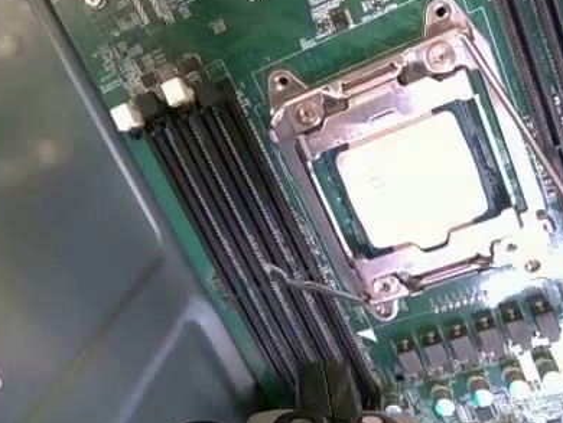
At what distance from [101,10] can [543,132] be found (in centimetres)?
15.4

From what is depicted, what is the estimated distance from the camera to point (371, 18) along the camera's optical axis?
0.182 meters

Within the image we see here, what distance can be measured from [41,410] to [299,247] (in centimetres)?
10.6

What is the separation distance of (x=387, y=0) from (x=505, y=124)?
0.183 feet

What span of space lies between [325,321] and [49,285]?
0.356 ft

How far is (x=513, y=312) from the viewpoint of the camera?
0.210 m

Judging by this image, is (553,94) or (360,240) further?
(360,240)

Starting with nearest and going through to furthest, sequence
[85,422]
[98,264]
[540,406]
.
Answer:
1. [85,422]
2. [98,264]
3. [540,406]

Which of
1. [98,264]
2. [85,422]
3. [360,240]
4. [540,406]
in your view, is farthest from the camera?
[540,406]

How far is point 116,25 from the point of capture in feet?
0.643

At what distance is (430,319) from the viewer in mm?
219

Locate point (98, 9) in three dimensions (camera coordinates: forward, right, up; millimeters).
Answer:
(195, -63, 70)

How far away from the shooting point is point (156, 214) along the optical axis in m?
0.216

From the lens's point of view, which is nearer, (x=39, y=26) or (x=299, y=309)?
(x=39, y=26)

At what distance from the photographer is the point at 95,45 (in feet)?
0.656

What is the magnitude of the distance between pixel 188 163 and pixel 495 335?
13.0 centimetres

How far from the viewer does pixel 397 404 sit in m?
0.228

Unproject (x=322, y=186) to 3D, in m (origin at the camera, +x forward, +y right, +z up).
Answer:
(0.202, 0.015, 0.009)

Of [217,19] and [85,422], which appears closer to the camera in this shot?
[85,422]

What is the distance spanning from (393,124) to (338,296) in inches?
2.86

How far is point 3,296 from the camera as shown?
0.453 feet

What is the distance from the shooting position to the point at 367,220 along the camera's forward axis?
0.200 meters

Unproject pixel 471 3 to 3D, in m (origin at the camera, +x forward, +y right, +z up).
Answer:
(0.175, 0.059, 0.065)
